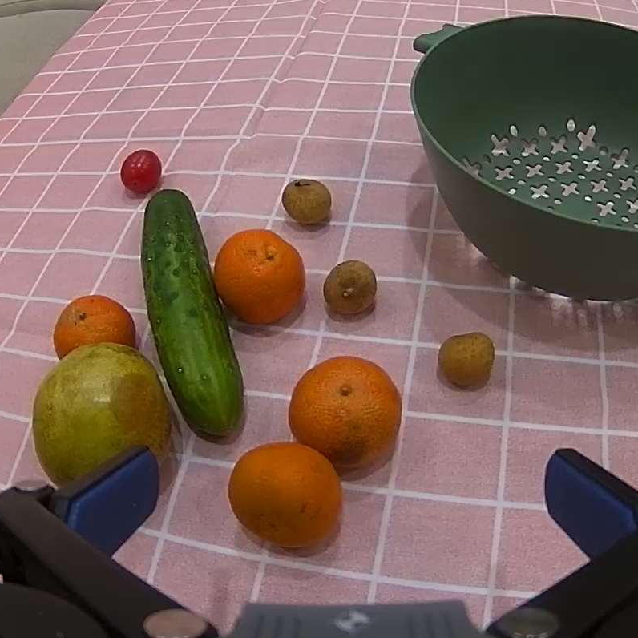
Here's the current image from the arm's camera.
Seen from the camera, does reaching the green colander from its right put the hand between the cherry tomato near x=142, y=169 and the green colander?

no

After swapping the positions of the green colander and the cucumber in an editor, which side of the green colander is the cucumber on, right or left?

right

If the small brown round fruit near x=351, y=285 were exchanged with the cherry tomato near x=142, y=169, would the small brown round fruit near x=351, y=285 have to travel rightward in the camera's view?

no

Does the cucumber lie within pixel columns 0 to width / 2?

yes

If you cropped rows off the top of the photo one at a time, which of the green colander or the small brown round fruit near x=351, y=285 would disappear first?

the green colander

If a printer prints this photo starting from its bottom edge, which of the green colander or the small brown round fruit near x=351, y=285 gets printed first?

the small brown round fruit

